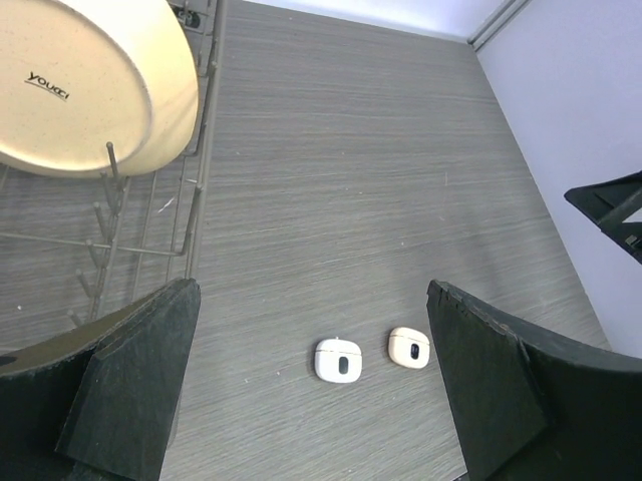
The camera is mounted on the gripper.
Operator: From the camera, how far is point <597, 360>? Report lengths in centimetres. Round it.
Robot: 7
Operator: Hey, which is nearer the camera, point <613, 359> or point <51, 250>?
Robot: point <613, 359>
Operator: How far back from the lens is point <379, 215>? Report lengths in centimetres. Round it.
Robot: 54
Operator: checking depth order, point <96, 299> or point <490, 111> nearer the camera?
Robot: point <96, 299>
